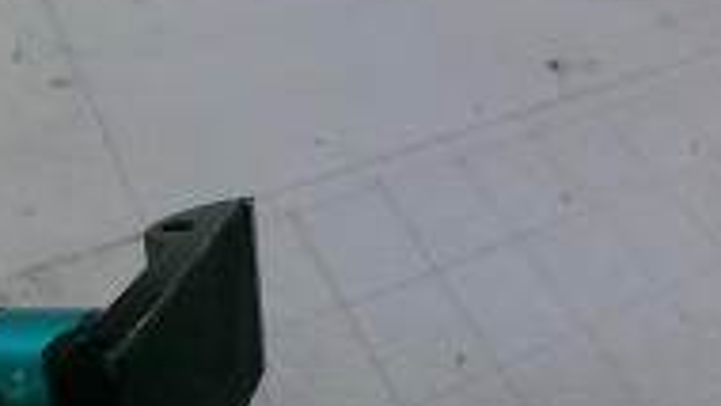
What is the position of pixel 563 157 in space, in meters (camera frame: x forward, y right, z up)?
(0.185, 0.047, 0.010)

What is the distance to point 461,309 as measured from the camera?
157mm

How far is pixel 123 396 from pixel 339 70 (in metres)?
0.138

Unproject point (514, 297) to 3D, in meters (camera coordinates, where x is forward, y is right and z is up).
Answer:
(0.159, 0.030, -0.019)

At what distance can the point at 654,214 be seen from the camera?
0.175m

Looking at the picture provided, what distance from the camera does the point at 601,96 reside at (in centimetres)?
19.9

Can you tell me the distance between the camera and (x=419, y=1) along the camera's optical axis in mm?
219

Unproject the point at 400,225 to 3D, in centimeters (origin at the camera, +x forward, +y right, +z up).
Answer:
(16.9, 0.9, -0.5)

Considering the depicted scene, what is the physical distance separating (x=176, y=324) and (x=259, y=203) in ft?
0.297

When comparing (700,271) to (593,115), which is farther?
(593,115)

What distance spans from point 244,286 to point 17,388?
0.032m

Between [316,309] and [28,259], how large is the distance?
54 millimetres

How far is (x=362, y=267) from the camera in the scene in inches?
6.38

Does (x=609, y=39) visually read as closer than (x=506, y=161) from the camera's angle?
No

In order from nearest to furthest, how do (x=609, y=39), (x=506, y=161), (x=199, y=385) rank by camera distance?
(x=199, y=385) → (x=506, y=161) → (x=609, y=39)

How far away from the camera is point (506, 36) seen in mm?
212

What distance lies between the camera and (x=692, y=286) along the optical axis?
6.42 inches

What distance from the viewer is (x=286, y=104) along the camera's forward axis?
19.0 centimetres

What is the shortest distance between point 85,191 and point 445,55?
0.296 ft

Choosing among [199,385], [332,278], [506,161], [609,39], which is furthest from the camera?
[609,39]

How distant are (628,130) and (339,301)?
8.4 centimetres

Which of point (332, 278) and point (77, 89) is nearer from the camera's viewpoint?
point (332, 278)

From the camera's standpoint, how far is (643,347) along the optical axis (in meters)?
0.153
